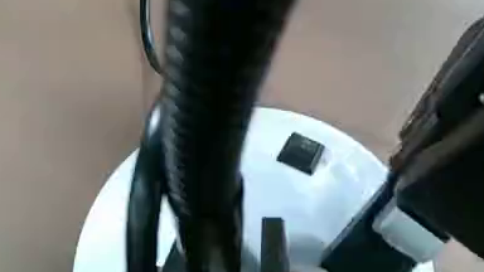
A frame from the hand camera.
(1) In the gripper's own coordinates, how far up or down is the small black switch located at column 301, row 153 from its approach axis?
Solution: up by 1.3 centimeters
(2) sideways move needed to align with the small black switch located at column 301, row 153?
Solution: right by 2.4 centimeters
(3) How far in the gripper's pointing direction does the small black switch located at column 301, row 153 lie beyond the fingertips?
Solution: about 6.5 centimeters
